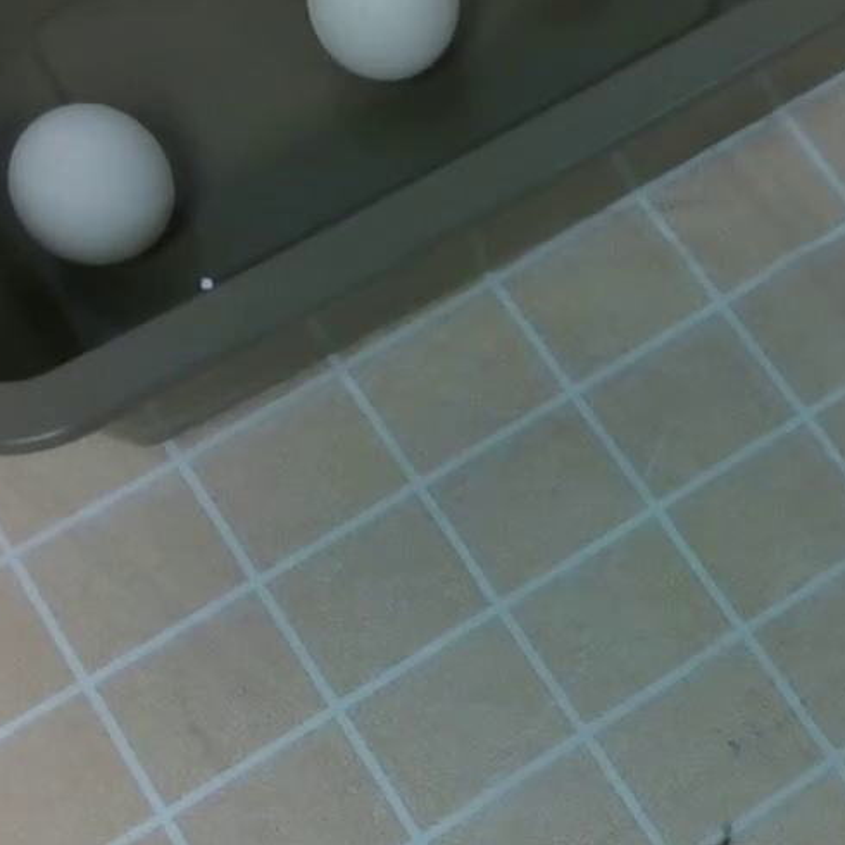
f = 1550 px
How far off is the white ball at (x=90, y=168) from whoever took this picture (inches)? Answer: 15.3 in.
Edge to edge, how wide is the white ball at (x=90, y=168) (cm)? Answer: 4.0 cm.
